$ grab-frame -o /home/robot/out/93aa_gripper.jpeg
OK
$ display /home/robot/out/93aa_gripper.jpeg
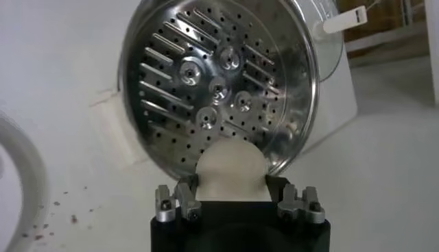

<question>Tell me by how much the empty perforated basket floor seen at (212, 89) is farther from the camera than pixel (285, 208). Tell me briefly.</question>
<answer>8 inches, approximately.</answer>
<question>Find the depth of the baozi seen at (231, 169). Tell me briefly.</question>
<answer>Approximately 9 inches.</answer>
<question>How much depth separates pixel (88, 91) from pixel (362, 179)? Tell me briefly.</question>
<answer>By about 3 inches.</answer>
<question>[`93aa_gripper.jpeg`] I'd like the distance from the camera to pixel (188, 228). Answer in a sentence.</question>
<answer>The depth is 6 inches.</answer>
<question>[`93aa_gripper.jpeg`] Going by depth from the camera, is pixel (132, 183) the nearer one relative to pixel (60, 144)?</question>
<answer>no</answer>
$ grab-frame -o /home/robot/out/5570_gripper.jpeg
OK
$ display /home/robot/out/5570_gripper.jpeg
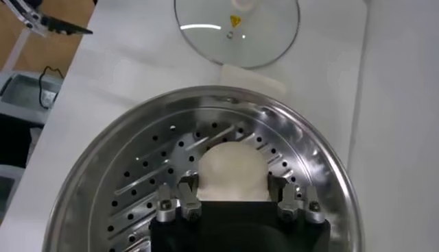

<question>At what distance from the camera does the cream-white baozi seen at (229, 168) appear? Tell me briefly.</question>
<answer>9 inches from the camera.</answer>
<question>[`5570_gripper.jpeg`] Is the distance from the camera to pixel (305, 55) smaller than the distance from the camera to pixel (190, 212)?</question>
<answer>no</answer>
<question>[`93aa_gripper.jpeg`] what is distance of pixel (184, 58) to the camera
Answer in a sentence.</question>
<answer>It's about 13 inches away.</answer>
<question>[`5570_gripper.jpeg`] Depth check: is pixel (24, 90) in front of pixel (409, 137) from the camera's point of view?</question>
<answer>no</answer>
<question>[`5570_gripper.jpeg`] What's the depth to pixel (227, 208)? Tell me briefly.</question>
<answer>About 6 inches.</answer>
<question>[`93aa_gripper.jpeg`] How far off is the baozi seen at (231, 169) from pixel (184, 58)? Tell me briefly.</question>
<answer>About 8 inches apart.</answer>
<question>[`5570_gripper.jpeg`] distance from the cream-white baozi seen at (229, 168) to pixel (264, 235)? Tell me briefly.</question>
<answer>About 4 inches apart.</answer>
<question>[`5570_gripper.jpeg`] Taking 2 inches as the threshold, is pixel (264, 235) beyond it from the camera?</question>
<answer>yes</answer>
